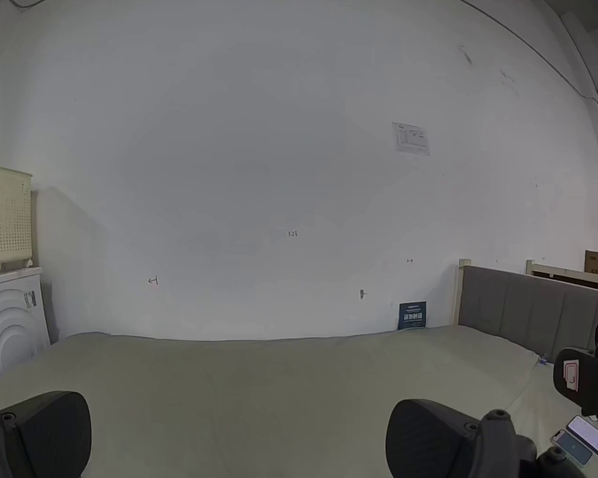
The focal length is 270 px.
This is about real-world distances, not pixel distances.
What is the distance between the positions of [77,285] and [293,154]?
48.40 inches

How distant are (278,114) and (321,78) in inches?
12.71

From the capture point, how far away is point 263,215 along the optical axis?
1.147m

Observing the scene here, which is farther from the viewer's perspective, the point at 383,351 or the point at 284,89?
the point at 284,89

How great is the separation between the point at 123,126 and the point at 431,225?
5.319ft

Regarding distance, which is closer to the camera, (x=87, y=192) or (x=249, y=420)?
(x=249, y=420)

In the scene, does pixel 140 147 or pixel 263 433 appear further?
pixel 140 147

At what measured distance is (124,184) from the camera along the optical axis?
3.372ft

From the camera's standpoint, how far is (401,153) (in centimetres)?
128.9

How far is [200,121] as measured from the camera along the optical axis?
109.9 cm

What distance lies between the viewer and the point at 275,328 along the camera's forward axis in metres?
1.142

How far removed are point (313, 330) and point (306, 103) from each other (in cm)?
107.2

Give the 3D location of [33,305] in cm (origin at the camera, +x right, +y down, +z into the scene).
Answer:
(-117.4, 26.2, 73.6)

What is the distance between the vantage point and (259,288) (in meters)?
1.134

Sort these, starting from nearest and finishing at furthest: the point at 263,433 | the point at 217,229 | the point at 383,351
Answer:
the point at 263,433
the point at 383,351
the point at 217,229

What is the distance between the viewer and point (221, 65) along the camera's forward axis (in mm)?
1121

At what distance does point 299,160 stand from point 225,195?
0.369 metres

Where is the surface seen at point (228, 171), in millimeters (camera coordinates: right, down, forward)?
(-300, -305, 1121)

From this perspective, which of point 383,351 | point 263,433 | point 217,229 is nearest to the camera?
point 263,433

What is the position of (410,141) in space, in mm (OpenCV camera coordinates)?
(606, -524, 1303)

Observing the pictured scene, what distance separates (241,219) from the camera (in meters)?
1.128

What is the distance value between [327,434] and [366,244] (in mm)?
893

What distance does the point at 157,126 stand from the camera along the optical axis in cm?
106.0
